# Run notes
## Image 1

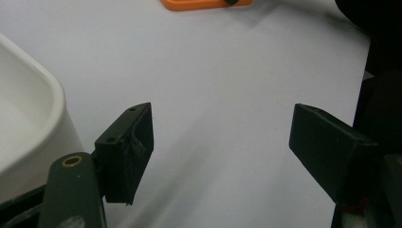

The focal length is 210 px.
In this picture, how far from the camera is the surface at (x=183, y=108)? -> I'd estimate 191 mm.
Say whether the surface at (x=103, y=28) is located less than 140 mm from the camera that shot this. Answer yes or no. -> No
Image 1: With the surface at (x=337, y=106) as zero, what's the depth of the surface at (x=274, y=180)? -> I'd say -66 mm.
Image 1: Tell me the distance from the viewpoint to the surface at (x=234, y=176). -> It's about 164 mm away.
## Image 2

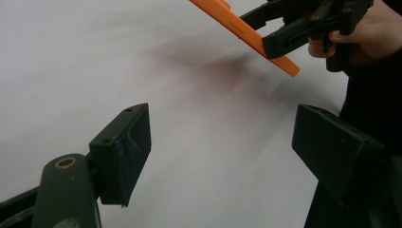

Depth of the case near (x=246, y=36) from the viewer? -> The case near (x=246, y=36) sits about 193 mm away.
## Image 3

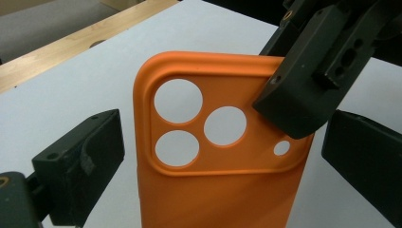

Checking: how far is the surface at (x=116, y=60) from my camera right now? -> That's 327 mm.
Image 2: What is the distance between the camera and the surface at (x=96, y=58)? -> Approximately 203 mm.
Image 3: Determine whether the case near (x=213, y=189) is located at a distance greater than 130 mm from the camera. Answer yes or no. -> No
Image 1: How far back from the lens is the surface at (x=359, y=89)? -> That's 261 mm.
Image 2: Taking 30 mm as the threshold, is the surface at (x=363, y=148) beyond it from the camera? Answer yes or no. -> Yes
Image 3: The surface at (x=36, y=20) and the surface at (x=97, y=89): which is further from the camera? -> I'd go with the surface at (x=36, y=20).
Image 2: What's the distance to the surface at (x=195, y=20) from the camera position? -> 310 mm.
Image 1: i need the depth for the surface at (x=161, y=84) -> About 202 mm from the camera.
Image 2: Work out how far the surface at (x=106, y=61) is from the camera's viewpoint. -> About 207 mm.
